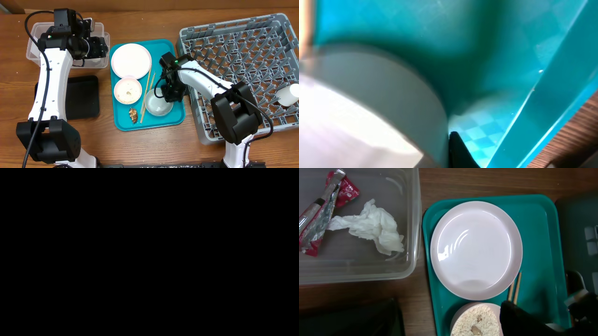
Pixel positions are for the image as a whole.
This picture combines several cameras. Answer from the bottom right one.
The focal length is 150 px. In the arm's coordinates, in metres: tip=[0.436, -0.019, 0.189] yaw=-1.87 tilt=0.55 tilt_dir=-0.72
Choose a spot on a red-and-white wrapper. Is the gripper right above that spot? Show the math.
Red-and-white wrapper: at (327, 205)
Where the gripper would land: (423, 274)
Error right in the picture: about -0.140 m
Error up in the picture: about 0.103 m
Picture right, in the arm's axes = (cos(yaw), sin(yaw)) = (cos(-1.87), sin(-1.87)) = (-0.295, -0.956)
Picture up, in the arm's axes = (-sin(yaw), cos(yaw)) = (0.956, -0.295)
Move = error right * picture right + error up * picture up = -0.140 * (-0.295, -0.956) + 0.103 * (0.956, -0.295) = (0.140, 0.103) m
Goal = tip + move = (0.436, -0.019) + (0.140, 0.103) = (0.576, 0.084) m
Length of the move = sqrt(0.140^2 + 0.103^2) = 0.174 m
Lined up (within 0.02 m)? 0.174 >= 0.02, so no
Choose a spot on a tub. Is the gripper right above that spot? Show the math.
Tub: at (412, 223)
Where the gripper would land: (423, 274)
Error right in the picture: about -0.022 m
Error up in the picture: about 0.071 m
Picture right, in the arm's axes = (cos(yaw), sin(yaw)) = (cos(-1.87), sin(-1.87)) = (-0.295, -0.956)
Picture up, in the arm's axes = (-sin(yaw), cos(yaw)) = (0.956, -0.295)
Move = error right * picture right + error up * picture up = -0.022 * (-0.295, -0.956) + 0.071 * (0.956, -0.295) = (0.074, 0.000) m
Goal = tip + move = (0.436, -0.019) + (0.074, 0.000) = (0.510, -0.019) m
Length of the move = sqrt(0.074^2 + 0.000^2) = 0.074 m
Lined up (within 0.02 m)? 0.074 >= 0.02, so no
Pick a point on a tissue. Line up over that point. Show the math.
Tissue: at (376, 226)
Where the gripper would land: (423, 274)
Error right in the picture: about -0.074 m
Error up in the picture: about 0.077 m
Picture right, in the arm's axes = (cos(yaw), sin(yaw)) = (cos(-1.87), sin(-1.87)) = (-0.295, -0.956)
Picture up, in the arm's axes = (-sin(yaw), cos(yaw)) = (0.956, -0.295)
Move = error right * picture right + error up * picture up = -0.074 * (-0.295, -0.956) + 0.077 * (0.956, -0.295) = (0.095, 0.048) m
Goal = tip + move = (0.436, -0.019) + (0.095, 0.048) = (0.531, 0.029) m
Length of the move = sqrt(0.095^2 + 0.048^2) = 0.106 m
Lined up already (within 0.02 m)? 0.106 >= 0.02, so no
